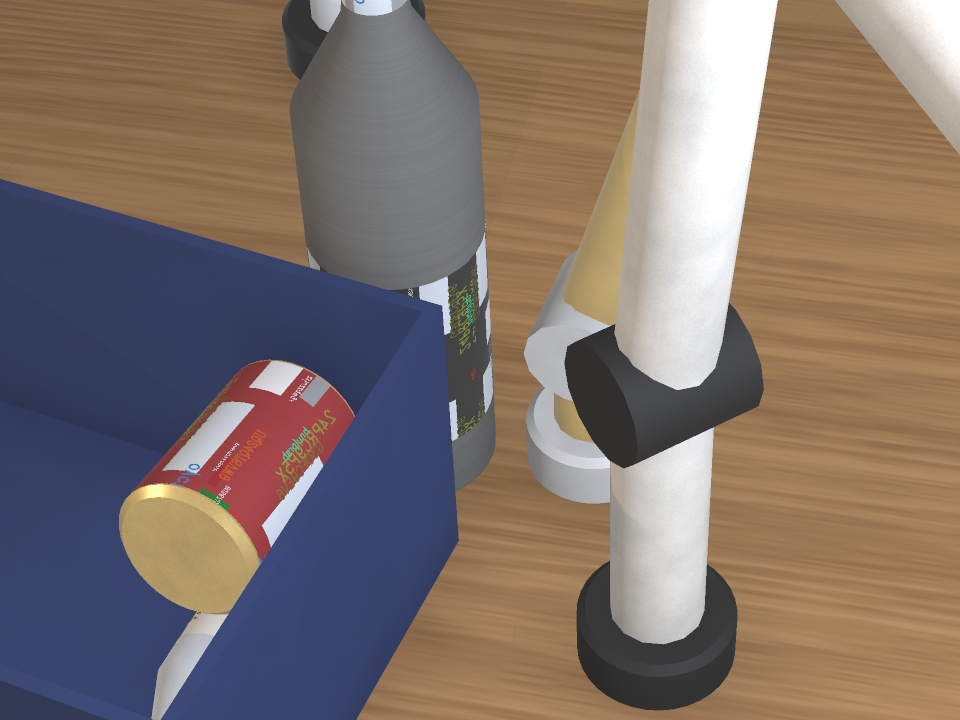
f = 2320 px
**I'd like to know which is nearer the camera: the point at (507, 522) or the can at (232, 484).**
the can at (232, 484)

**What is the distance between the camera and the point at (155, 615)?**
approx. 1160 mm

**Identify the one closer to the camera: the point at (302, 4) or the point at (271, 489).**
the point at (271, 489)

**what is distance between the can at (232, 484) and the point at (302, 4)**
approx. 498 mm

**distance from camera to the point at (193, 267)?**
approx. 1114 mm

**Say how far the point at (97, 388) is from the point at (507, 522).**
approx. 227 mm

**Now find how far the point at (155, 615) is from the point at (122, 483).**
approx. 92 mm

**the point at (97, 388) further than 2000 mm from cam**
no

